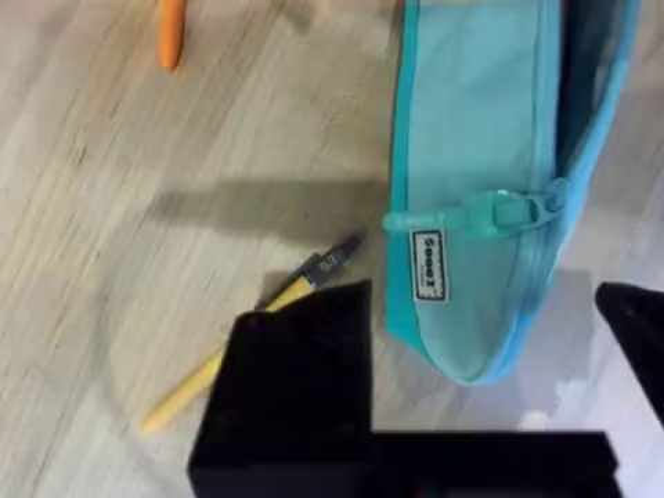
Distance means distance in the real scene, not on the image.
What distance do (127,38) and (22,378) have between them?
182 mm

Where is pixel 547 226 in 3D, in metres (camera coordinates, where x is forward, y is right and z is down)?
(0.179, 0.079, -0.008)

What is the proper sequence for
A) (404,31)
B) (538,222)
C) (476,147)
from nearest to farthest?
(538,222) → (476,147) → (404,31)

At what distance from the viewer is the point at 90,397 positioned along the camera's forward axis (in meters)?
0.268

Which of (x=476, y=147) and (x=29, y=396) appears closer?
(x=476, y=147)

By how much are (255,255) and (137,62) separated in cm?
11.6

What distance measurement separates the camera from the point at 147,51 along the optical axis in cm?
27.0

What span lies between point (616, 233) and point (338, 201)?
0.157 meters

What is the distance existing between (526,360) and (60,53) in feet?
0.964

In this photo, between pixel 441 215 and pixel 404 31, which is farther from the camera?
pixel 404 31

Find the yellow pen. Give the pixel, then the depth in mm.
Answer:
(187, 390), 262 mm

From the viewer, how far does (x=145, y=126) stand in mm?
270

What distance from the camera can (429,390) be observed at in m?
0.270

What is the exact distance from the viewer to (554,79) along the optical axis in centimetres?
18.4

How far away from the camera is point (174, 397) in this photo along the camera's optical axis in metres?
0.262

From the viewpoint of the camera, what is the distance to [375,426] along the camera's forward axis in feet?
0.883

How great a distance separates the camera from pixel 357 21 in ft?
0.891

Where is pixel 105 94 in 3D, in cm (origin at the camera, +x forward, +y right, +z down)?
(27.0, -11.6, -7.9)
